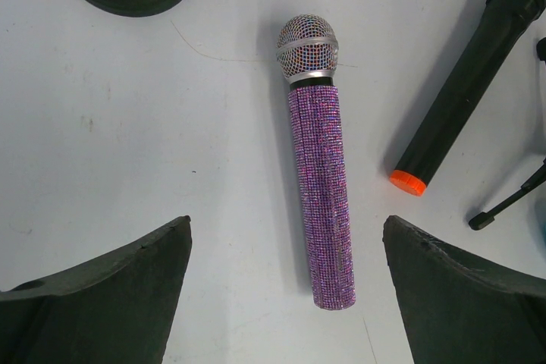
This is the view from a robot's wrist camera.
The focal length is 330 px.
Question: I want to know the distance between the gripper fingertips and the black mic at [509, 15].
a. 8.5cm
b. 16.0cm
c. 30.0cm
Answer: c.

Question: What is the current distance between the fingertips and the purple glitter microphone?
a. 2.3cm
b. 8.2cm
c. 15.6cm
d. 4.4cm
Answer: c.

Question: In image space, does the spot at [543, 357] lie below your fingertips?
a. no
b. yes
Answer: b.

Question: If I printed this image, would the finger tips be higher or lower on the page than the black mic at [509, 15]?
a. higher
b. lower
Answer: b.

